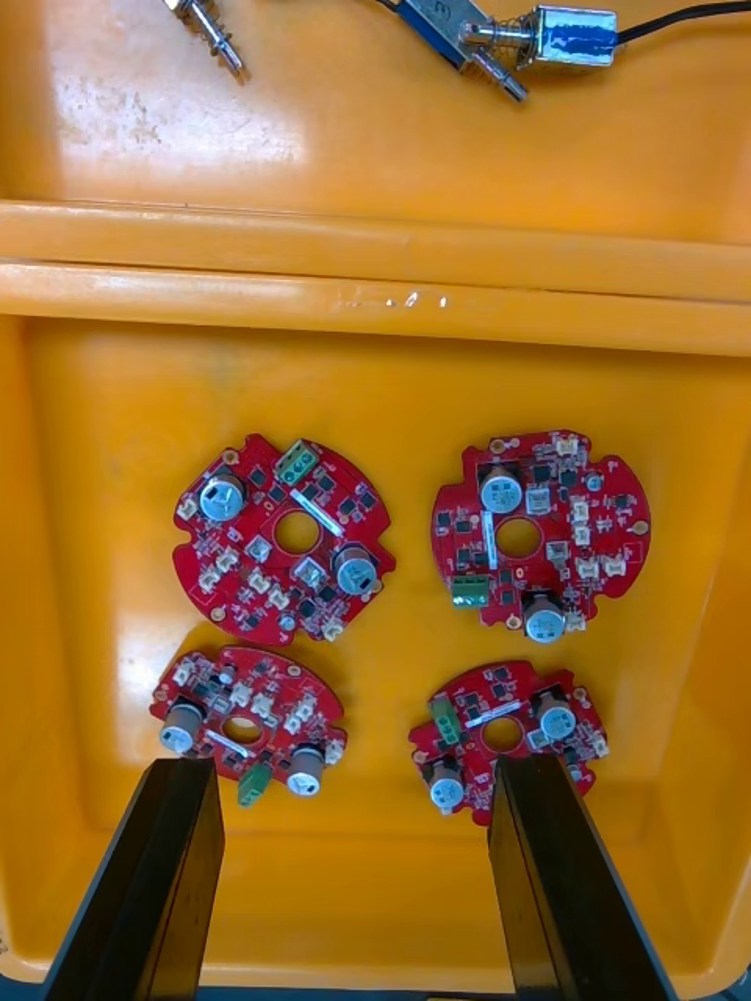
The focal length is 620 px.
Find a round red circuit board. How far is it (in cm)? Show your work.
Location: (585, 529)
Edge pixels: (482, 621), (589, 453)
Apparent span = √((589 - 482)² + (621 - 453)²) = 199 px
Physical span ≈ 8.9 cm
Depth = focal length · physical span / apparent span = 620 · 8.9 / 199 = 27.7 cm
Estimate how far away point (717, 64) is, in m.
0.213
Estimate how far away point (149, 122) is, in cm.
21.8
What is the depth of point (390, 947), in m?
0.281
